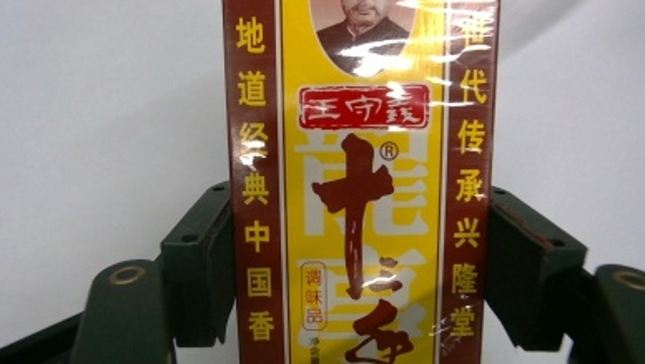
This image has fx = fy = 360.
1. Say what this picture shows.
A yellow and dark red box with Chinese writing is held between two black gripper fingers in front of a plain, pale background.
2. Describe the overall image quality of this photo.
Slightly grainy and soft, with some glare
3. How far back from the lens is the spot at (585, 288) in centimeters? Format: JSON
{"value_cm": 6.6}
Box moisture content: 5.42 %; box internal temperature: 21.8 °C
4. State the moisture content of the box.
5.42 %
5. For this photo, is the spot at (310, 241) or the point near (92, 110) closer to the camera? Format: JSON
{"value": "spot at (310, 241)"}
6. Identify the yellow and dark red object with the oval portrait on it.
It is a box of Chinese seasoning.
